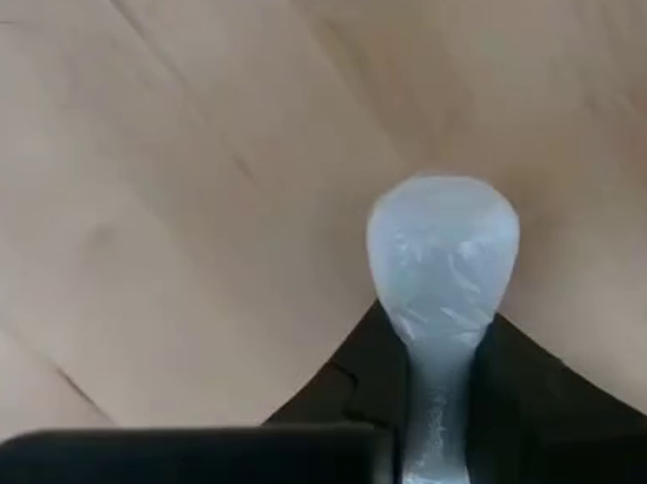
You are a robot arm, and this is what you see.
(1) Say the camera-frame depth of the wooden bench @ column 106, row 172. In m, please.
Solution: Roughly 0.100 m.
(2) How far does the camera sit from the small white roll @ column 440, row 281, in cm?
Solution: About 8.2 cm from the camera.
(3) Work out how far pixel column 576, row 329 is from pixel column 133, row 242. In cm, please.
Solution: They're about 8.5 cm apart.
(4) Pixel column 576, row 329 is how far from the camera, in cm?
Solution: Around 9.6 cm.
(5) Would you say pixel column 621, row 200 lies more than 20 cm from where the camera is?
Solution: No
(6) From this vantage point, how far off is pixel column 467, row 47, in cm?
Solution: Looks like 7.8 cm.
